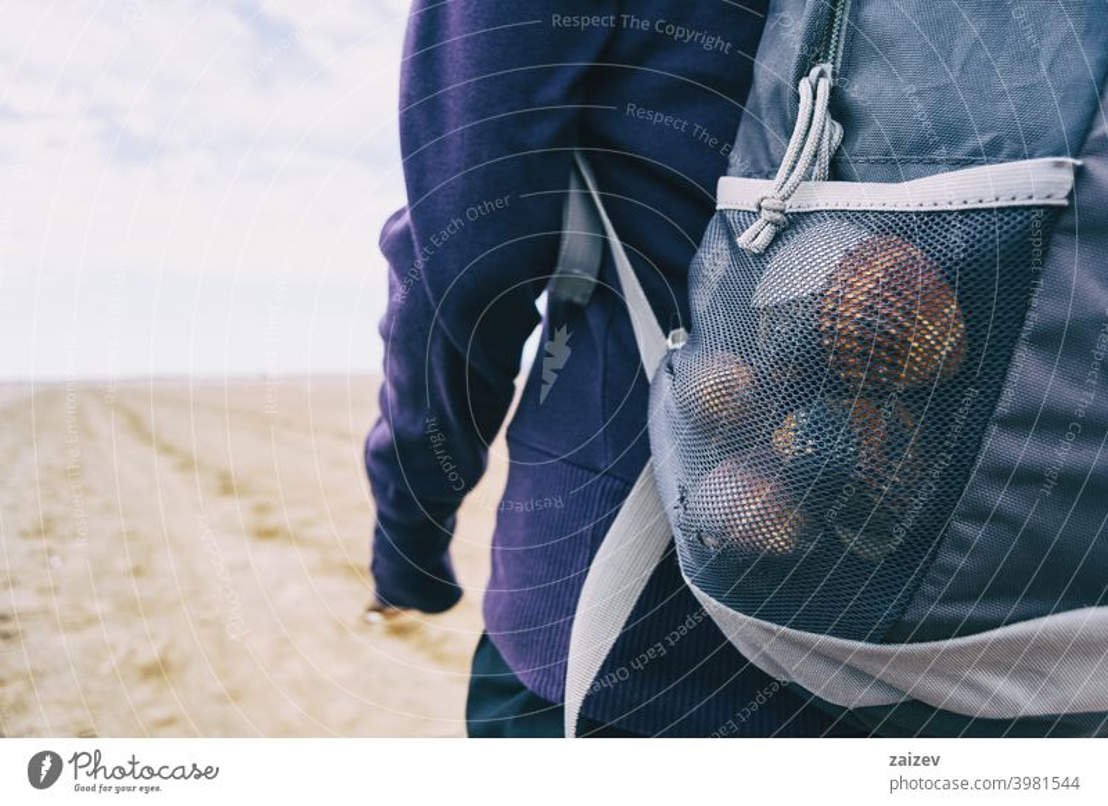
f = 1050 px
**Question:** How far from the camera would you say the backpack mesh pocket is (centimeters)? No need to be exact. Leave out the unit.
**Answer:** 50

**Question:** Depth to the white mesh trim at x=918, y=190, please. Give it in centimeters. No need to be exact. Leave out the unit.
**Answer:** 49

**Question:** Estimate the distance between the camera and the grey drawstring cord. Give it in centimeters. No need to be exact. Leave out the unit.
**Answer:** 52

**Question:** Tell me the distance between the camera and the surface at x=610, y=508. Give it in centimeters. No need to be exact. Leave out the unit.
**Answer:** 62

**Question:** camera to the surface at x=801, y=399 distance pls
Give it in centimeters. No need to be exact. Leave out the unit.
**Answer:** 50

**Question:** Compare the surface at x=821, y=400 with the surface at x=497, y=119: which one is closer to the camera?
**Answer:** surface at x=821, y=400

